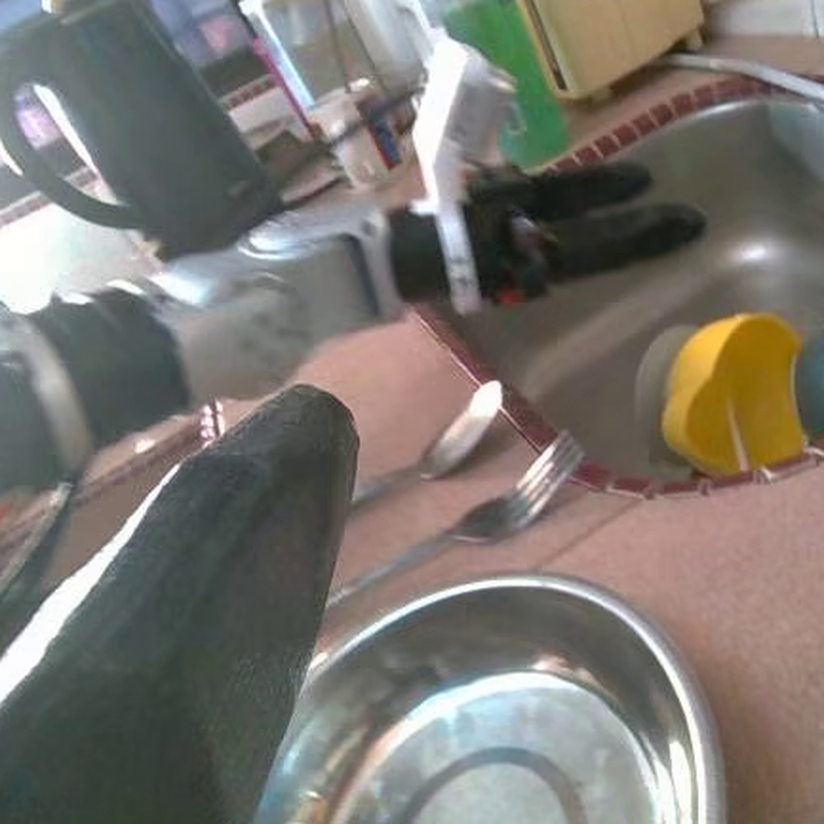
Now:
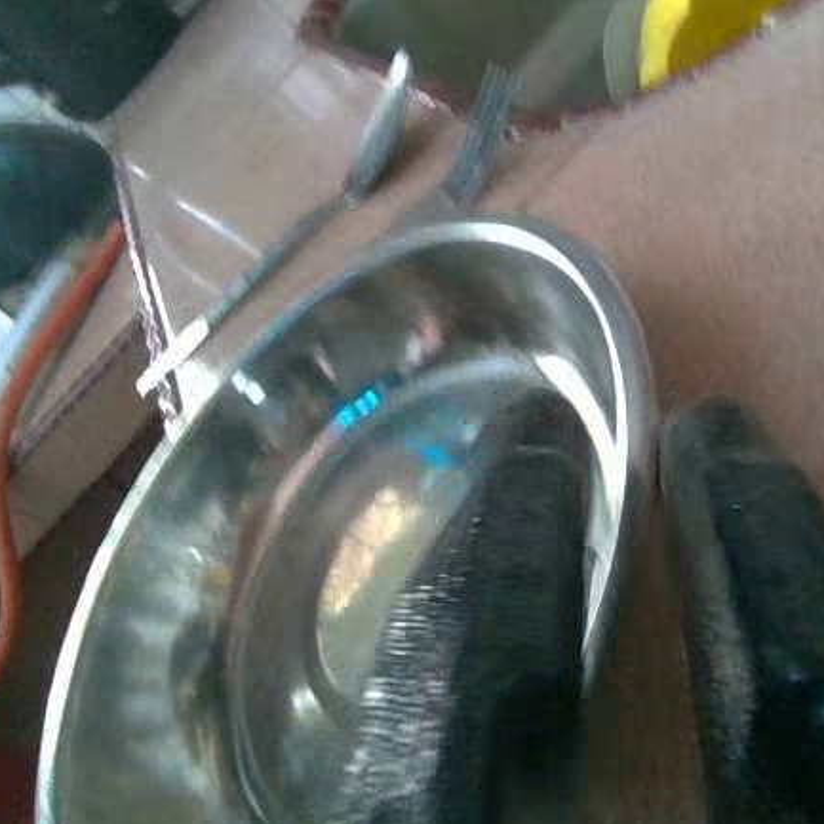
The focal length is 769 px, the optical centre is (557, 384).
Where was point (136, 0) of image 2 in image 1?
[256, 190]
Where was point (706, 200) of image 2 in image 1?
[702, 604]
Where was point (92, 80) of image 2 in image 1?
[195, 241]
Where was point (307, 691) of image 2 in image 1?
out of view
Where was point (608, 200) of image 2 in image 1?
[632, 572]
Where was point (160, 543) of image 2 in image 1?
hidden
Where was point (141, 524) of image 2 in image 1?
hidden
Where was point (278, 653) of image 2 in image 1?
out of view
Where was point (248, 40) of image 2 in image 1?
hidden
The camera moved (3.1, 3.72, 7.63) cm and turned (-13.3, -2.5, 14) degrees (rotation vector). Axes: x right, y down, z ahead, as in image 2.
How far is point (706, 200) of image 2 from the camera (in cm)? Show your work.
Same point in image 1: (702, 604)
Lens distortion: small
Corrected for the turn = (702, 604) rotated by (13.3, 2.5, -14) degrees = (758, 379)
Disparity in y = 379 - 200 = 179 px
Pixels from centre = 379 - 384 = -5 px
Depth = (focal length · move down - pixels from centre · move ahead) / disparity = (769 · 3.72 - (-5) · 7.63) / 179 = (2860.68 - (-38.15)) / 179 = 2898.83 / 179 = 16.2 cm
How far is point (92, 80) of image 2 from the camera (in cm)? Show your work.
Same point in image 1: (195, 241)
Lens distortion: small
Corrected for the turn = (195, 241) rotated by (13.3, 2.5, -14) degrees = (169, 146)
Disparity in x = 169 - 92 = 77 px
Pixels from centre = 169 - 557 = -388 px
Depth = (focal length · move right - pixels from centre · move ahead) / disparity = (769 · 3.1 - (-388) · 7.63) / 77 = (2383.9 - (-2960.44)) / 77 = 5344.34 / 77 = 69.4 cm
